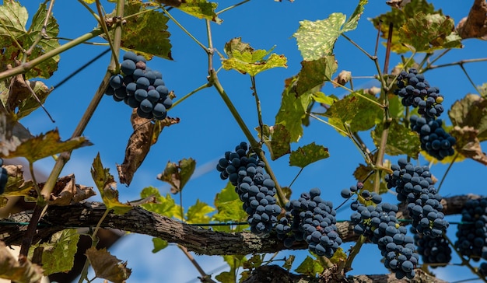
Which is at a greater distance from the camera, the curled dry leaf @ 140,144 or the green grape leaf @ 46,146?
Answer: The curled dry leaf.
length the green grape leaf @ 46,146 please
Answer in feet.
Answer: Approximately 0.4 feet.
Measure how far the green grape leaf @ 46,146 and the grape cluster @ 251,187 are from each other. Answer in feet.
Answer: Approximately 1.3 feet.
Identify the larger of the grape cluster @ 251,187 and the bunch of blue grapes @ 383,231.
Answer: The bunch of blue grapes.
